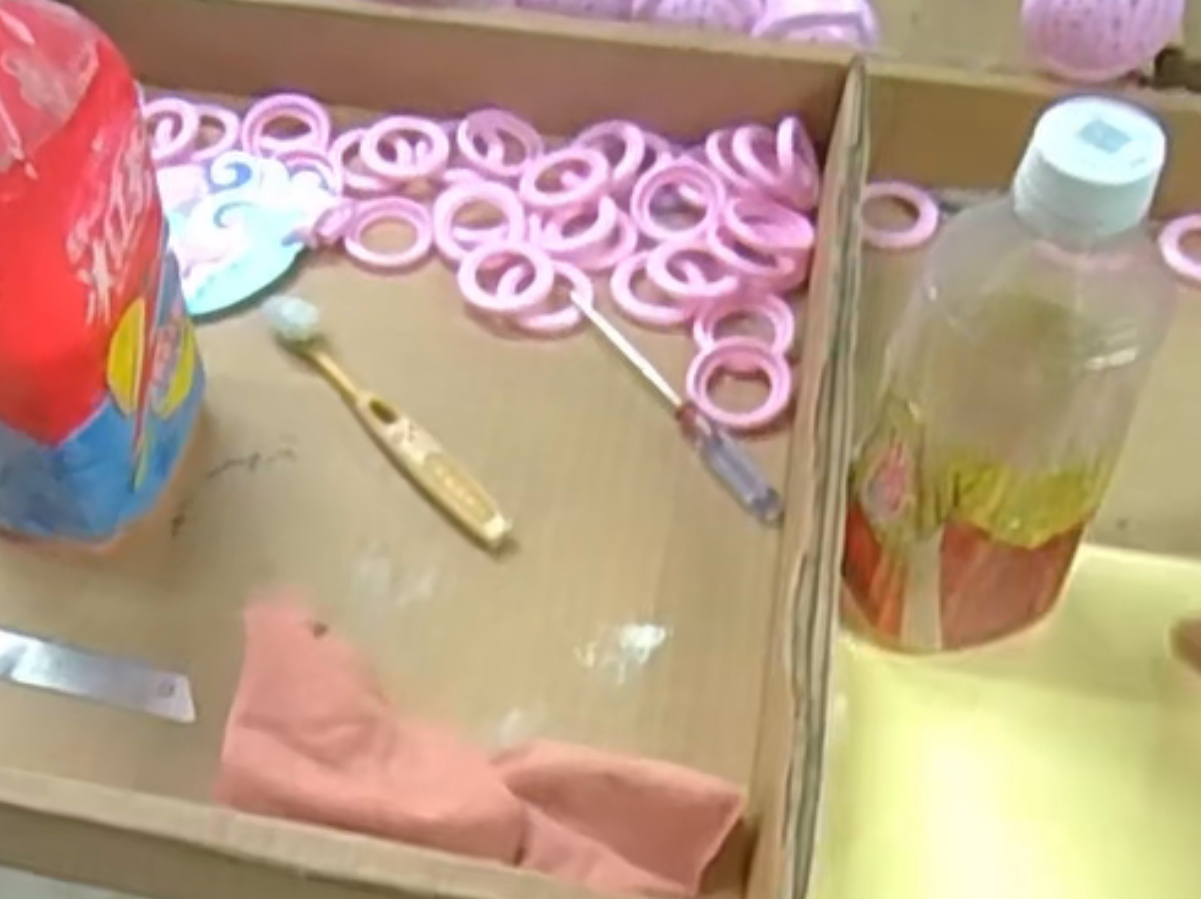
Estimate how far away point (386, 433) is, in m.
0.535
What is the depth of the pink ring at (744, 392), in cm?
54.3
